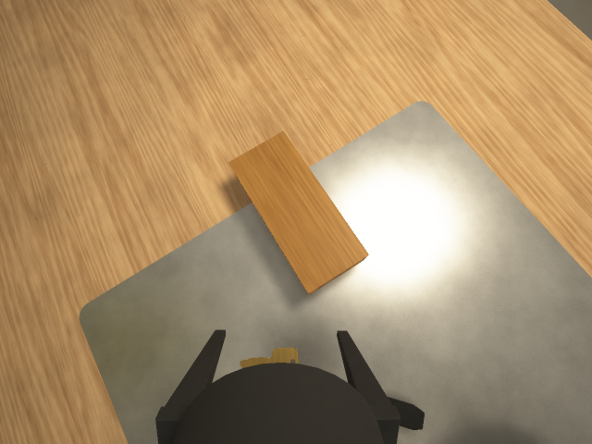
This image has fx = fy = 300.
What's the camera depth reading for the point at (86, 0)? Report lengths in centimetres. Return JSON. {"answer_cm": 36.5}
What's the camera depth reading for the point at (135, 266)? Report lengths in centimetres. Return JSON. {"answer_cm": 27.2}
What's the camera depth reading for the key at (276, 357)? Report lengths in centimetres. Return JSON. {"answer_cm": 24.2}
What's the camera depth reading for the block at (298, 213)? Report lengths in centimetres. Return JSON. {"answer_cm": 24.1}
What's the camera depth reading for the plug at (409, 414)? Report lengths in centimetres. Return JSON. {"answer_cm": 21.8}
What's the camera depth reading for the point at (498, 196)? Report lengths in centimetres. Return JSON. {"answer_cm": 27.1}
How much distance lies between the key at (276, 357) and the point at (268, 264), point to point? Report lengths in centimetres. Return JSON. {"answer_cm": 7.5}
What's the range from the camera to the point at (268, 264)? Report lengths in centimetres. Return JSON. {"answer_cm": 26.6}
